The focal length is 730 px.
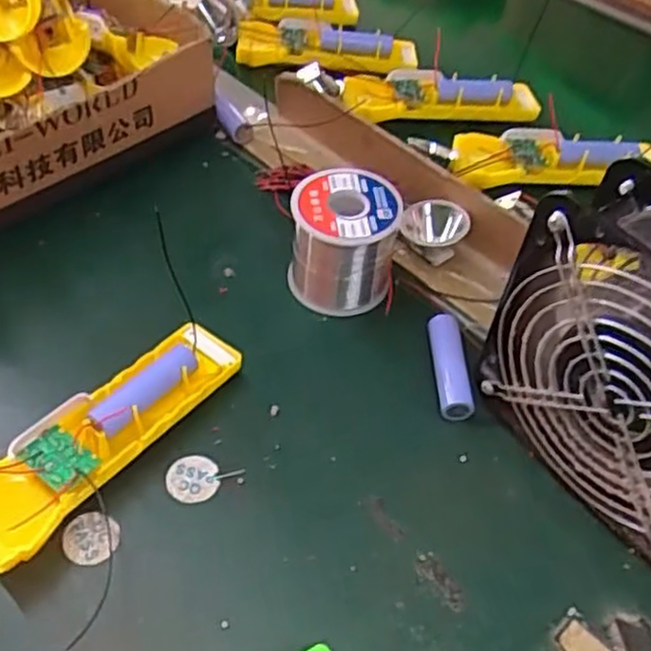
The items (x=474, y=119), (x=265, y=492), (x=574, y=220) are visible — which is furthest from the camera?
(x=474, y=119)

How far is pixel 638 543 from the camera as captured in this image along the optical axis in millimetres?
369

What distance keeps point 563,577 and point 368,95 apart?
1.308 ft

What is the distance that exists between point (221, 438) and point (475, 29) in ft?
2.548

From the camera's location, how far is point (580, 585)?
35.6 centimetres

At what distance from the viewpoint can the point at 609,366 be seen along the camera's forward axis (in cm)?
32.6

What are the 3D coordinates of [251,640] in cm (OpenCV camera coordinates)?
(-3.4, 14.3, 33.4)

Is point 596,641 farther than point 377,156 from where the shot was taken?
No

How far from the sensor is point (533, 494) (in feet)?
1.272

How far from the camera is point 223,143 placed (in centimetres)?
57.6

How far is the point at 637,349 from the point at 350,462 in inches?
6.21

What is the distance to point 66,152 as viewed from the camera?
49.1 centimetres

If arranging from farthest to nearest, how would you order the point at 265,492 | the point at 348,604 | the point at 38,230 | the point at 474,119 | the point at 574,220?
the point at 474,119 > the point at 38,230 > the point at 265,492 > the point at 348,604 > the point at 574,220

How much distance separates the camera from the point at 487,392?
0.409 m

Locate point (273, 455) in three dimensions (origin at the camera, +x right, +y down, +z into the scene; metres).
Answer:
(-0.028, 0.070, 0.394)

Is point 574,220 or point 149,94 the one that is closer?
point 574,220

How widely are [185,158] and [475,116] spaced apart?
243 mm

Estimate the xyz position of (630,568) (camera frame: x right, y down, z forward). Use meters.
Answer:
(0.148, 0.119, 0.363)

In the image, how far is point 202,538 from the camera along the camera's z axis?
36.3 cm

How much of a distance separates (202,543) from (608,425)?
0.660ft

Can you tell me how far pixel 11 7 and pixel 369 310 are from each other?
0.331 meters

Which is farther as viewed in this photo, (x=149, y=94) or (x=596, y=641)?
(x=149, y=94)

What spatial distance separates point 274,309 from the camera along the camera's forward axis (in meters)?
0.468
